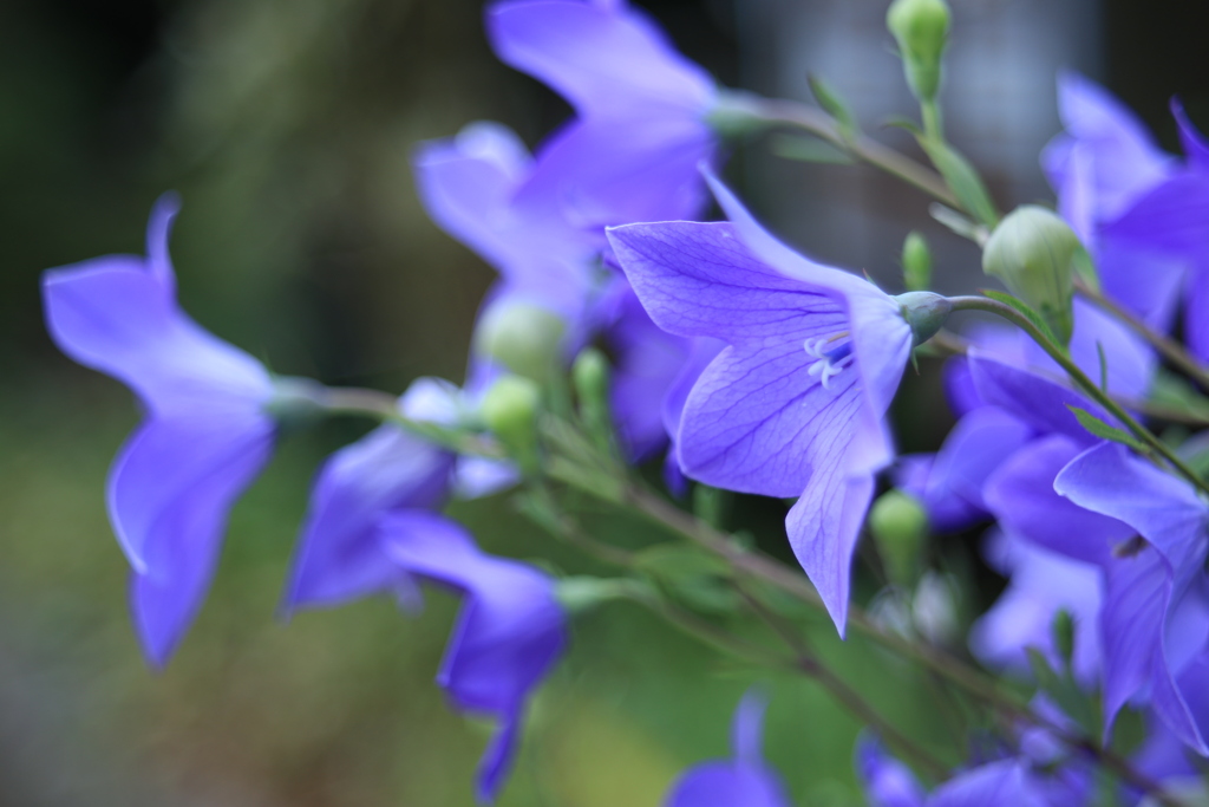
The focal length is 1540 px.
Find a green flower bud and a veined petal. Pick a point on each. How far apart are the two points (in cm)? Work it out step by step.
Green flower bud: pixel (1037, 262), depth: about 15.5 cm
Veined petal: pixel (181, 514), depth: about 20.3 cm
Offset in the image plane: about 10.4 cm
Depth offset = 20.3 - 15.5 = 4.8 cm
Total distance = sqrt(offset in the image plane^2 + depth offset^2) = sqrt(10.4^2 + 4.8^2) = 11.5 cm
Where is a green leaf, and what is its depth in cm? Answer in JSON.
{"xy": [961, 180], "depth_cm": 17.2}
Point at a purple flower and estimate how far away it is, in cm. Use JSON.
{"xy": [172, 431], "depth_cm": 20.2}
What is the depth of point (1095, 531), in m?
0.163
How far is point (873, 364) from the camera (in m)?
0.137
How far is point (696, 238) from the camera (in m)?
0.146
